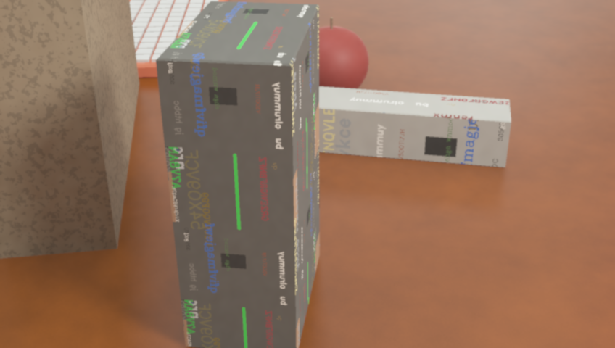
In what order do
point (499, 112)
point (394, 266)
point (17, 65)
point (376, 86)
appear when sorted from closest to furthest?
point (17, 65)
point (394, 266)
point (499, 112)
point (376, 86)

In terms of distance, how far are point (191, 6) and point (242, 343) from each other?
629 millimetres

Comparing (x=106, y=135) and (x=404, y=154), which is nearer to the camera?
(x=106, y=135)

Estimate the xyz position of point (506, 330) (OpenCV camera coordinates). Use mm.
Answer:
(111, 88, 430)

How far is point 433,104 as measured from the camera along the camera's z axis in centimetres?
61.3

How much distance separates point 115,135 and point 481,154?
27.7 centimetres

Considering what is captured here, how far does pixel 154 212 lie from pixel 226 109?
218mm

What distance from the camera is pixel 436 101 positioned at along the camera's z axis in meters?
0.618

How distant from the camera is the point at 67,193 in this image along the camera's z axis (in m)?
0.482

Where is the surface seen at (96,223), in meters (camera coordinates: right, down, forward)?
(-0.136, 0.032, 0.495)

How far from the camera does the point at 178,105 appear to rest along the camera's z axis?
1.153ft

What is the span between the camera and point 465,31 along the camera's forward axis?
91.1cm

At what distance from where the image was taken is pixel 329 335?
0.427 metres

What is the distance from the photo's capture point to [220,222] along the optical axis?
0.378 metres

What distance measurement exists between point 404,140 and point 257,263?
25.4cm

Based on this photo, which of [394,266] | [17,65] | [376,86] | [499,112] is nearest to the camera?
[17,65]

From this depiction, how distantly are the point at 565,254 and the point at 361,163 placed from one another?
0.179m

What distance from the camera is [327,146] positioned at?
0.625 metres

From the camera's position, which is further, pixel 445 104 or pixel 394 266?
pixel 445 104

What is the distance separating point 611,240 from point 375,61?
375 millimetres

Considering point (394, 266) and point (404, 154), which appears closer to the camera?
point (394, 266)

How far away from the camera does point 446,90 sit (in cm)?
74.6

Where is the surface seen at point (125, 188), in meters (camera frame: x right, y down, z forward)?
(-0.137, 0.011, 0.577)
